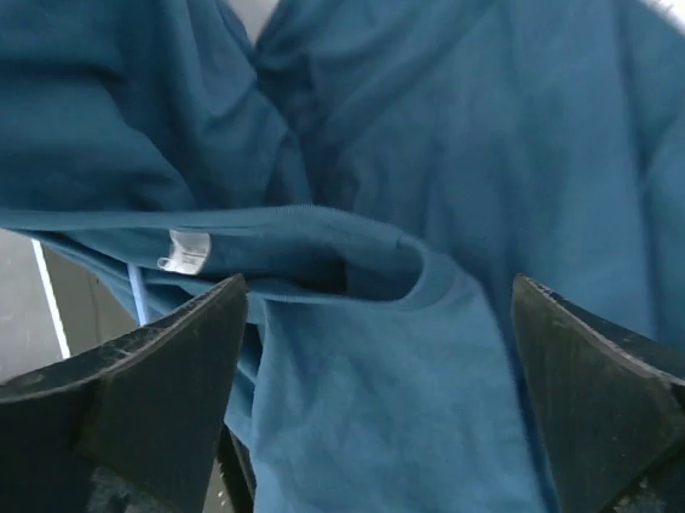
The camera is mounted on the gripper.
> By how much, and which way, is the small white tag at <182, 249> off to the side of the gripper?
2.8 inches left
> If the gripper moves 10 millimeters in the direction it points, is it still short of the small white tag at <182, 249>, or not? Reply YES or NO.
YES
